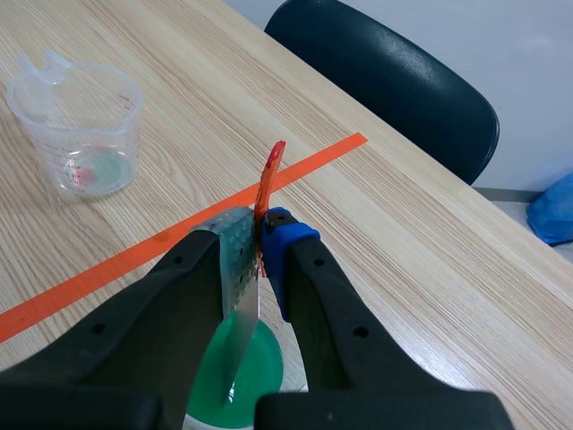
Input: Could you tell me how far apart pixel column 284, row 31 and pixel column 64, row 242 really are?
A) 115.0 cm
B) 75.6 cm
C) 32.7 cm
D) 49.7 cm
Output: D)
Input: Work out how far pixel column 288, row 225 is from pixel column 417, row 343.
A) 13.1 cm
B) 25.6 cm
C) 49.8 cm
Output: B)
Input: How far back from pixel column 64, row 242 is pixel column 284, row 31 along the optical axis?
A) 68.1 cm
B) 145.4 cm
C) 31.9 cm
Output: C)
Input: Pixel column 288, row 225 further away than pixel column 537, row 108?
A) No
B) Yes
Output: A)
